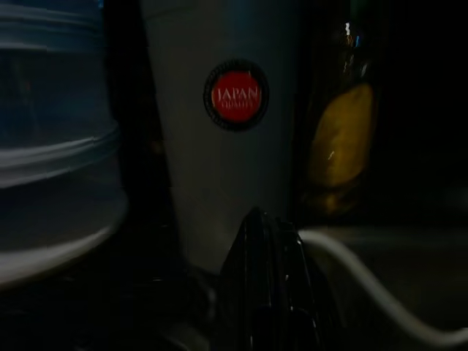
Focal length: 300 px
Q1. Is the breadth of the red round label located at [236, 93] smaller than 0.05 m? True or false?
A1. true

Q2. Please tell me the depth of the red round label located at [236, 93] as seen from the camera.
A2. 21.0 cm

